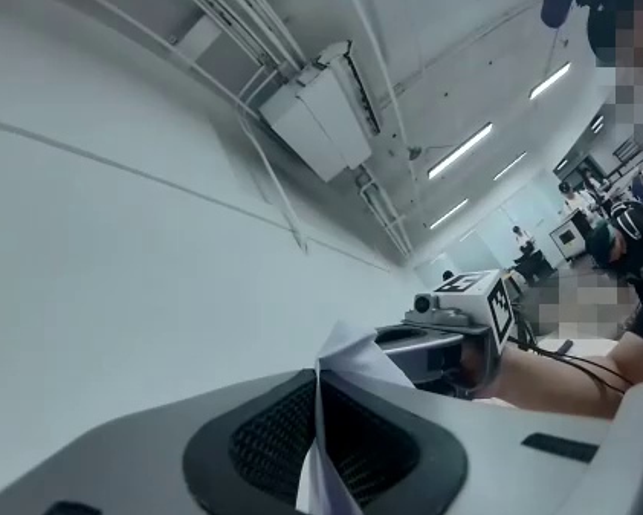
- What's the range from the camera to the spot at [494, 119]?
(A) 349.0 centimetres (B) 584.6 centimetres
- (A) 349.0 centimetres
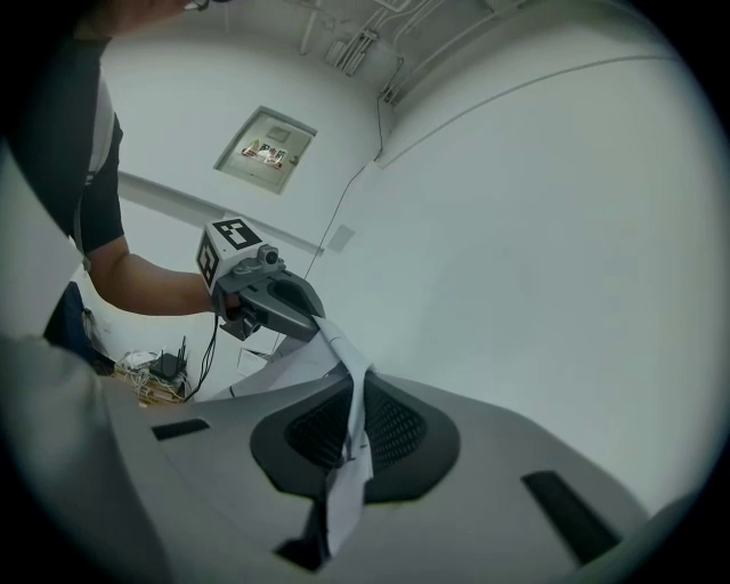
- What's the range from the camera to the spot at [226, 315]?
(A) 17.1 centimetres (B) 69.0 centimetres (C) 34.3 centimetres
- (A) 17.1 centimetres
